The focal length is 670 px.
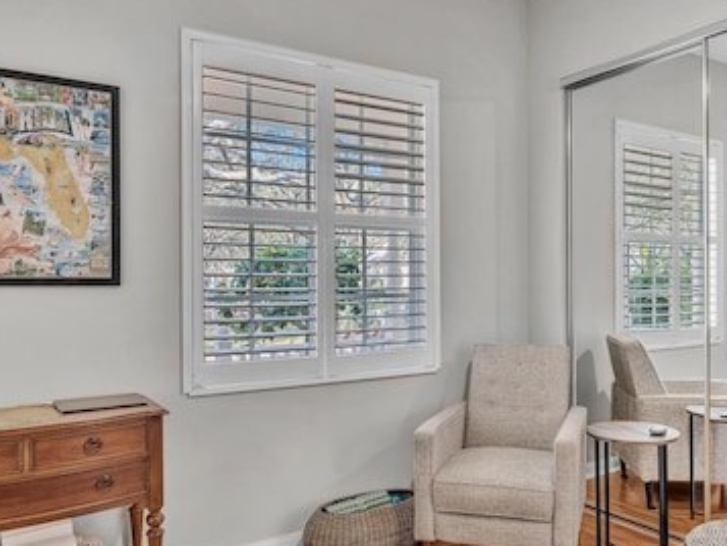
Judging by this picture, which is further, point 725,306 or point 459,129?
point 459,129

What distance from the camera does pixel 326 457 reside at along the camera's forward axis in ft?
10.5

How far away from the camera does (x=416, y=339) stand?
3463 millimetres

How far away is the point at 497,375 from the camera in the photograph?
3.37 m

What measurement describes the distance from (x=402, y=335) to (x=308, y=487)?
869 millimetres

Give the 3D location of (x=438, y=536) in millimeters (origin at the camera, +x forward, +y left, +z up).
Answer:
(2776, -321, -1107)

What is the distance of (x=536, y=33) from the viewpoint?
3855 mm

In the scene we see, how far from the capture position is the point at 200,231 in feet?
9.47

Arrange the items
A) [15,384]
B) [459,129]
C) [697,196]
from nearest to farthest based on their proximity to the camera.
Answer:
1. [15,384]
2. [697,196]
3. [459,129]

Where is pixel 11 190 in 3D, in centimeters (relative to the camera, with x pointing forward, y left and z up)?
(255, 127, 30)

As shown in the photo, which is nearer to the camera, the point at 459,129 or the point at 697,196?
the point at 697,196

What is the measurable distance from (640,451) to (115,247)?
8.41 ft

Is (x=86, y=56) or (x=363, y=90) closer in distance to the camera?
(x=86, y=56)

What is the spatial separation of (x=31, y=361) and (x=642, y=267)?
2.76 m

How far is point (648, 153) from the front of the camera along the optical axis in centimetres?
327

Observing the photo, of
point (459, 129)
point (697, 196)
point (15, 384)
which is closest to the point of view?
point (15, 384)

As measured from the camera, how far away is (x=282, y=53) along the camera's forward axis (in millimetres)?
3110

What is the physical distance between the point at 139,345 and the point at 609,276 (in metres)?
2.34

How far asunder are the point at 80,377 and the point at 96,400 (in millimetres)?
163

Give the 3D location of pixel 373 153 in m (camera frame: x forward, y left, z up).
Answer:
(3.35, -0.06, 0.59)

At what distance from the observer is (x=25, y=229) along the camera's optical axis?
2565mm

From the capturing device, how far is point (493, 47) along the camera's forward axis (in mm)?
3786

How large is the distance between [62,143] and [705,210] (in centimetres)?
272
